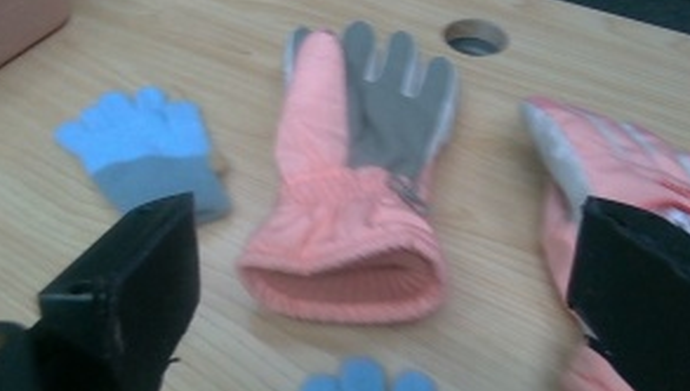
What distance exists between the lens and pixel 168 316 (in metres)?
0.083

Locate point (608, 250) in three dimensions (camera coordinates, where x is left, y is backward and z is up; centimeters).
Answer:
(-4.4, -8.5, -0.9)

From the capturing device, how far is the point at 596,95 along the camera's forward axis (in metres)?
0.358

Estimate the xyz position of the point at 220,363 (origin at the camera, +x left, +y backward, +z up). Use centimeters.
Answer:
(5.9, -23.9, -7.9)

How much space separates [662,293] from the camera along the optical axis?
2.88 inches

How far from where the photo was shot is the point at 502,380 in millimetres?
234

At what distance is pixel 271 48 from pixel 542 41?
0.209 m

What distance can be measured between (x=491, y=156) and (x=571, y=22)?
17.1cm

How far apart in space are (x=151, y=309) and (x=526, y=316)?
0.715 ft

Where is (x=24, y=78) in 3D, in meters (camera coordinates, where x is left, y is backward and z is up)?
(0.237, -0.372, 0.086)

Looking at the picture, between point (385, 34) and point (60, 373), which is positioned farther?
point (385, 34)

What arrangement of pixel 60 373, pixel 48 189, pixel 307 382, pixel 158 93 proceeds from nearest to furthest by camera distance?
pixel 60 373 < pixel 307 382 < pixel 48 189 < pixel 158 93

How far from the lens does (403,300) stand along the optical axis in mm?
244

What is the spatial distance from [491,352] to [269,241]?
117 mm

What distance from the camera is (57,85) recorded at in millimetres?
367

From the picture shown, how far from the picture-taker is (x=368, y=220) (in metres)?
0.232

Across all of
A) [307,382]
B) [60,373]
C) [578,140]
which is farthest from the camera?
[578,140]

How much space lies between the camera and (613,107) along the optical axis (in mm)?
351

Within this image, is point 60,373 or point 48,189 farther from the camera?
point 48,189

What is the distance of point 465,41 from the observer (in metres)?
0.409

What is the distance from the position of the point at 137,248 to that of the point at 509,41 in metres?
0.381

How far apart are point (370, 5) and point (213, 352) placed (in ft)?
1.022

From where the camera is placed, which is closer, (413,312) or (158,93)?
(413,312)
